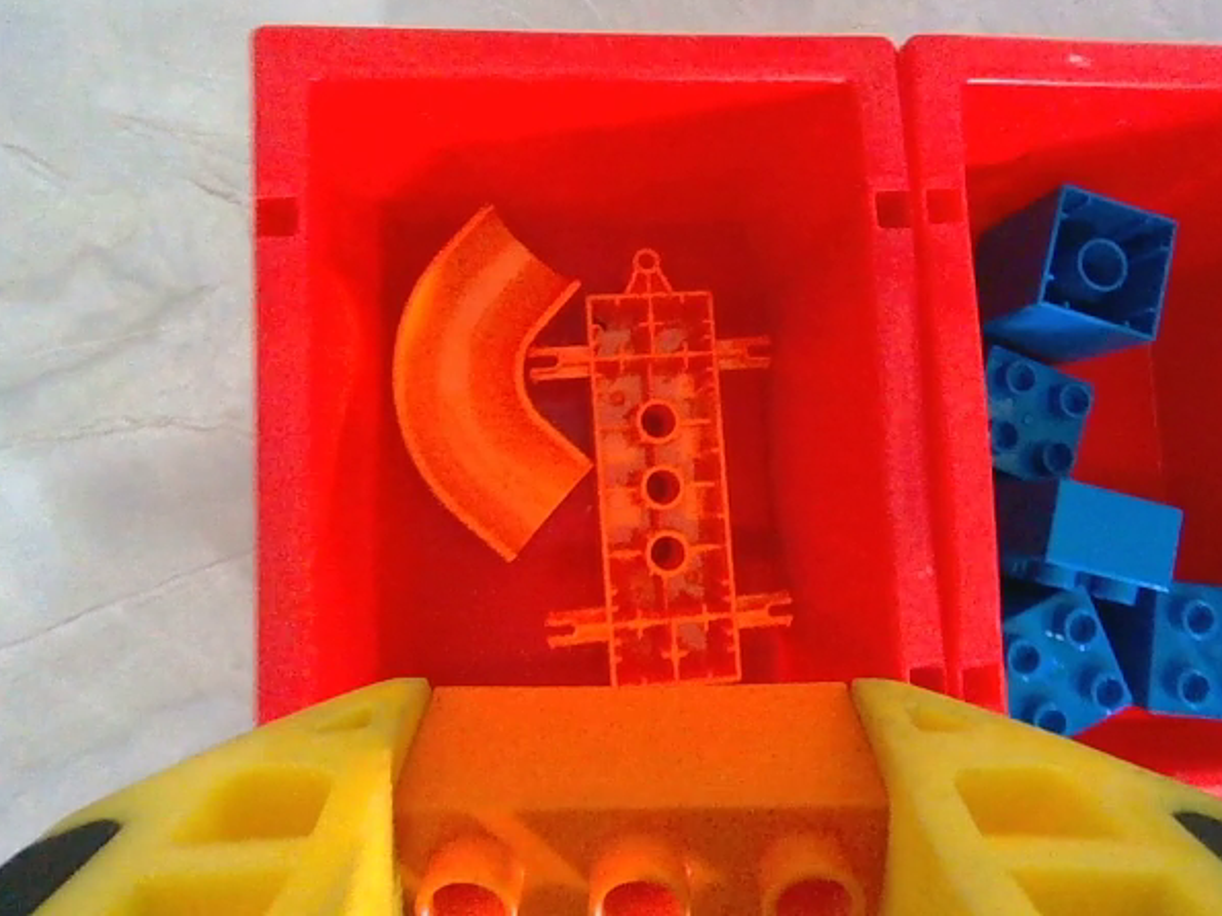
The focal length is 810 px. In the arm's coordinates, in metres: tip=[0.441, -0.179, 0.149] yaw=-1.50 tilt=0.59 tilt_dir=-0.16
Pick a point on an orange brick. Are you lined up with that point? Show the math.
Orange brick: at (643, 762)
Where the gripper would land: (641, 730)
Error right in the image ~ -0.003 m
Error up in the image ~ 0.002 m
Image right, in the arm's axes = (cos(yaw), sin(yaw)) = (cos(-1.50), sin(-1.50)) = (0.071, -0.997)
Image up, in the arm's axes = (-sin(yaw), cos(yaw)) = (0.997, 0.071)
Move = error right * image right + error up * image up = -0.003 * (0.071, -0.997) + 0.002 * (0.997, 0.071) = (0.002, 0.003) m
New position = tip + move = (0.441, -0.179) + (0.002, 0.003) = (0.443, -0.176) m
Distance to move = sqrt(0.002**2 + 0.003**2) = 0.004 m
Lined up (within 0.02 m)? 0.004 < 0.02, so yes
